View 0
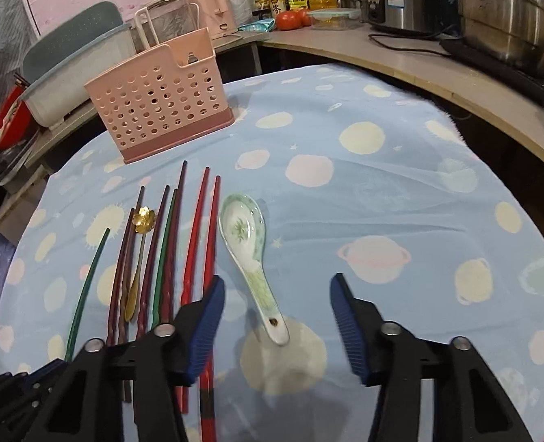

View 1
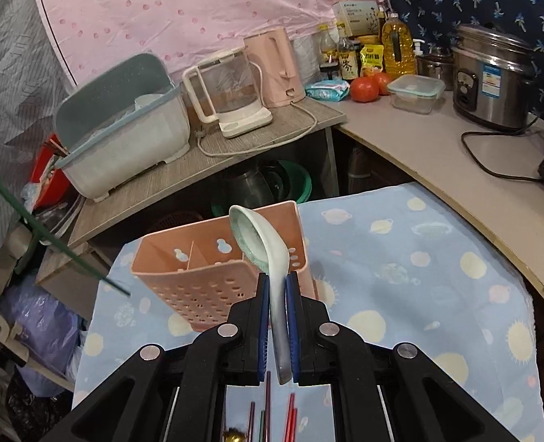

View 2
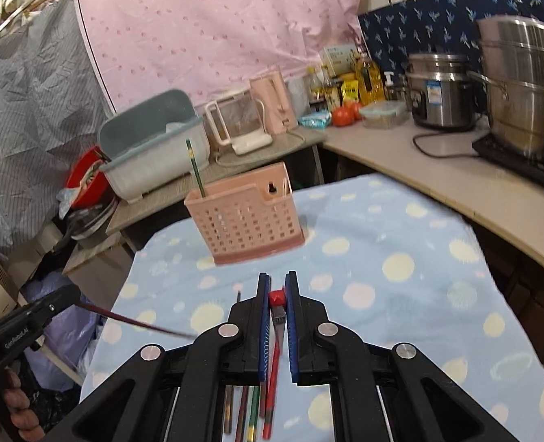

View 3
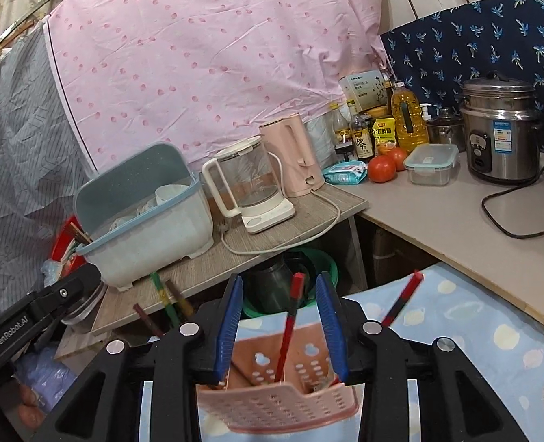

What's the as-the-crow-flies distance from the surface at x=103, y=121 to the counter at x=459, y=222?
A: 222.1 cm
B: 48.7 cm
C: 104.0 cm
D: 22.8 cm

C

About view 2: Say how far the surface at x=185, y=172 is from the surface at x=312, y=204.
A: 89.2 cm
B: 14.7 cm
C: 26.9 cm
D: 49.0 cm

D

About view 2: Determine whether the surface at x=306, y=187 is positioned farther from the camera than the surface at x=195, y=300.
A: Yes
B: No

A

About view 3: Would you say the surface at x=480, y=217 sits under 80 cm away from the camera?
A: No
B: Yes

B

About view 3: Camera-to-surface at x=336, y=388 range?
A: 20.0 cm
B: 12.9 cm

A

